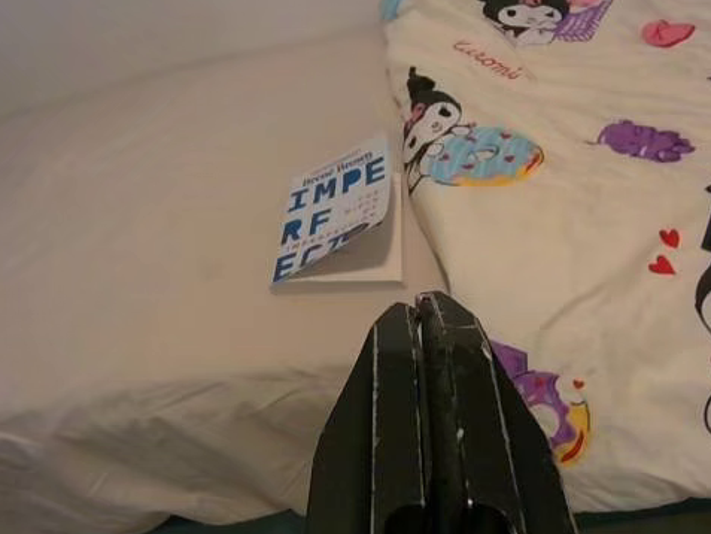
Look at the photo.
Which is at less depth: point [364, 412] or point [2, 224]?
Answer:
point [364, 412]
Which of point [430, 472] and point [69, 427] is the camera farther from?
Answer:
point [69, 427]
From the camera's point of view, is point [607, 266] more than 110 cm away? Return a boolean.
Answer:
false
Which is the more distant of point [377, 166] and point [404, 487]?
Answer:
point [377, 166]
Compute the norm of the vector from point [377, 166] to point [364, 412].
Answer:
63.9 cm
